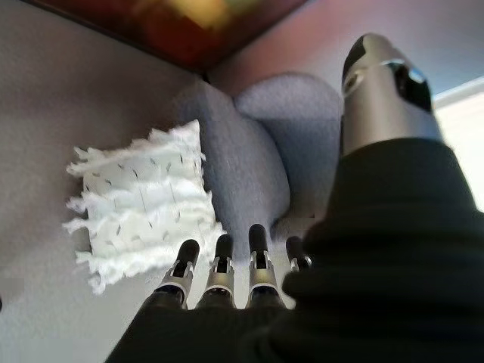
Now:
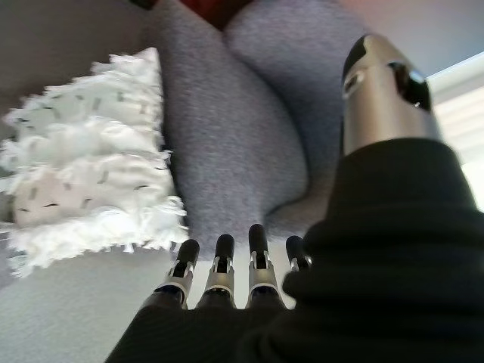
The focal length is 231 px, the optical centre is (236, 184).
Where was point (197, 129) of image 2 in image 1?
[229, 177]
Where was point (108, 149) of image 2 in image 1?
[178, 197]
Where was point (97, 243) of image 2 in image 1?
[165, 261]
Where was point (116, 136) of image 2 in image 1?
[182, 188]
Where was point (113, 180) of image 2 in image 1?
[184, 218]
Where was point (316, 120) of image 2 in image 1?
[294, 150]
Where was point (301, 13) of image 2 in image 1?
[288, 84]
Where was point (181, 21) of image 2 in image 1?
[211, 96]
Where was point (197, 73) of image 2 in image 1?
[225, 137]
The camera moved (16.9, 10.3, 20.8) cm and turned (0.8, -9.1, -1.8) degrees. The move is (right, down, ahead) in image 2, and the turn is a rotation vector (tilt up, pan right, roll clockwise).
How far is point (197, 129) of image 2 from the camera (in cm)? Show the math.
Same point in image 1: (229, 177)
Lens distortion: small
Corrected for the turn = (229, 177) rotated by (-0.8, 9.1, 1.8) degrees = (266, 181)
Parallax in x = 266 - 197 = 69 px
Pixels from centre = 266 - 236 = 30 px
Depth = (focal length * move right - pixels from centre * move ahead) / parallax = (231 * 16.9 - 30 * 20.8) / 69 = (3903.9 - 624) / 69 = 3279.9 / 69 = 47.5 cm
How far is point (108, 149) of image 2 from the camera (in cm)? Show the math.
Same point in image 1: (178, 197)
Lens distortion: small
Corrected for the turn = (178, 197) rotated by (-0.8, 9.1, 1.8) degrees = (215, 199)
Parallax in x = 215 - 108 = 107 px
Pixels from centre = 215 - 236 = -21 px
Depth = (focal length * move right - pixels from centre * move ahead) / parallax = (231 * 16.9 - (-21) * 20.8) / 107 = (3903.9 - (-436.8)) / 107 = 4340.7 / 107 = 40.6 cm
